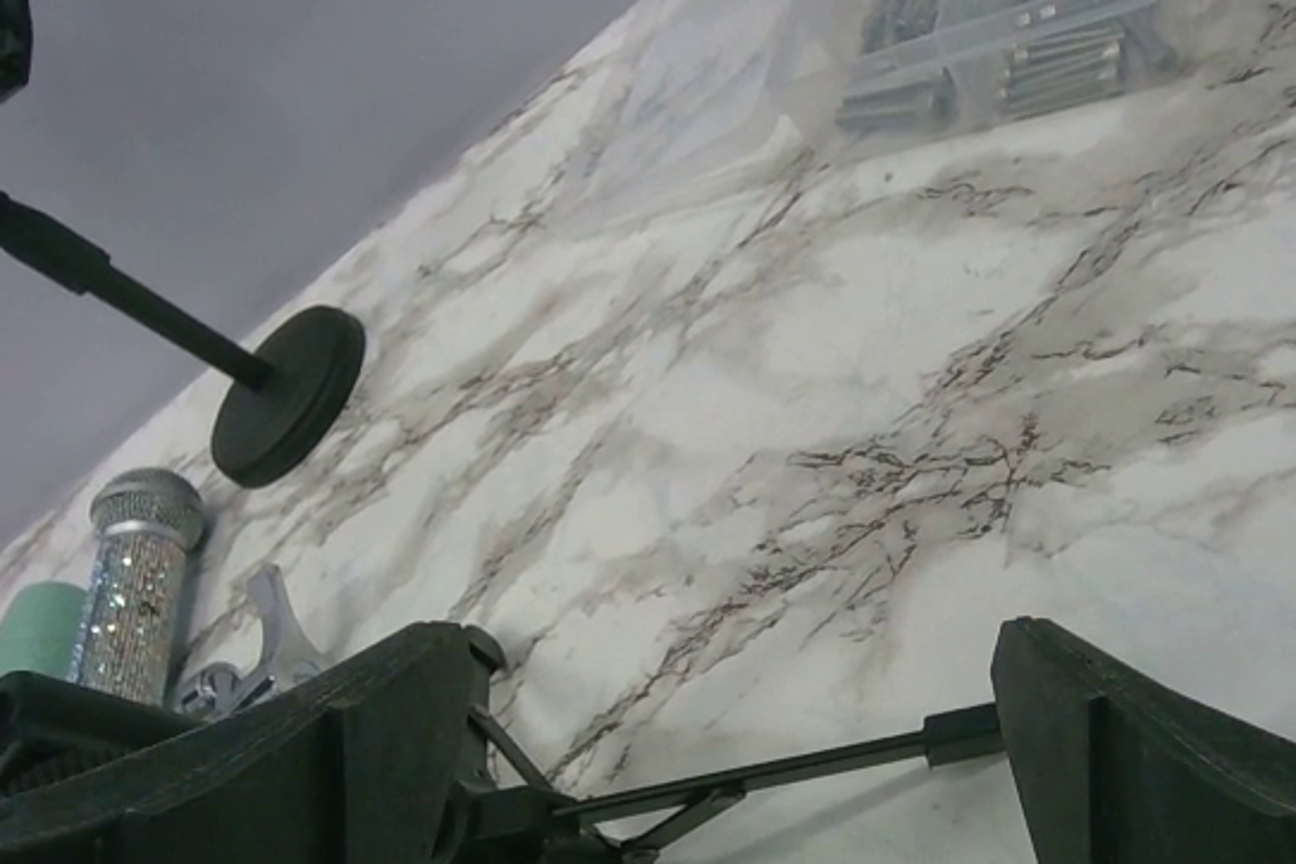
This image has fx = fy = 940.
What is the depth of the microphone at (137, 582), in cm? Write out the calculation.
Physical size ~ 4.2 cm
Edges: (93, 572), (181, 592)
Size in pixels = sqrt((181 - 93)**2 + (592 - 572)**2) = 90 px
Distance from the camera = focal length * physical size / size in pixels = 940 * 4.2 / 90 = 43.9 cm
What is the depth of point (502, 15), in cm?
50.7
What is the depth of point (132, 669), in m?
0.422
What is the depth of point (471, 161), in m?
0.532
